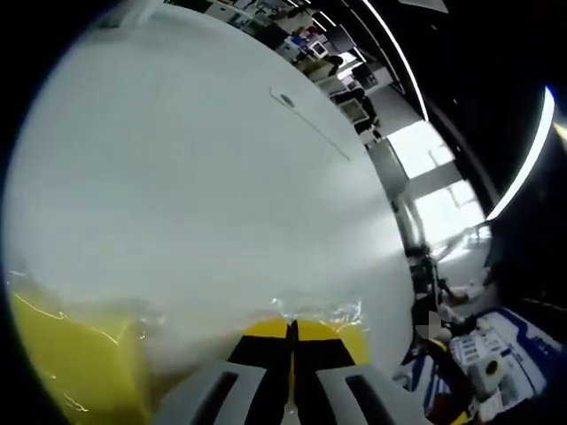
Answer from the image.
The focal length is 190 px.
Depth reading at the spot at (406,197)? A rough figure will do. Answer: 4147 millimetres
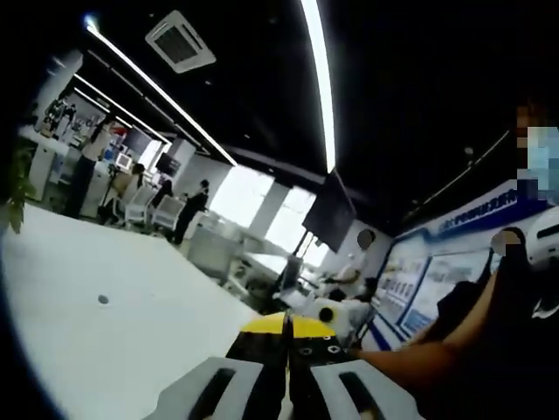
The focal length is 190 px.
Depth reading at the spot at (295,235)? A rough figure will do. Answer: 4984 millimetres
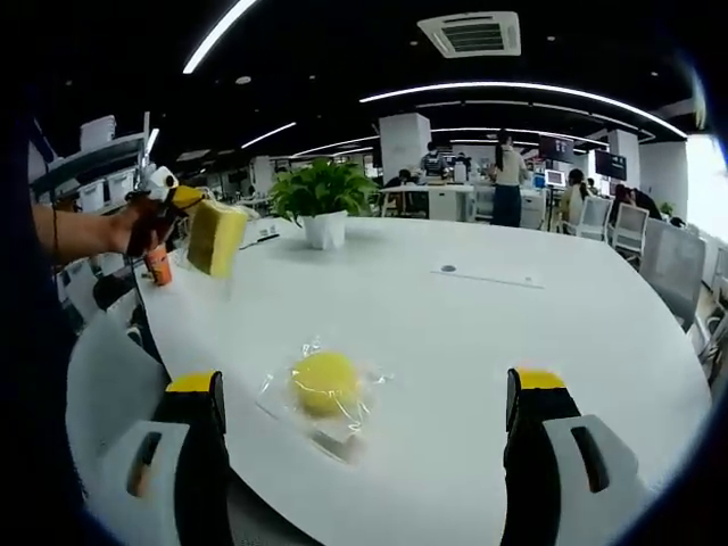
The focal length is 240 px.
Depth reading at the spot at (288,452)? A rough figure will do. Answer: 193 millimetres
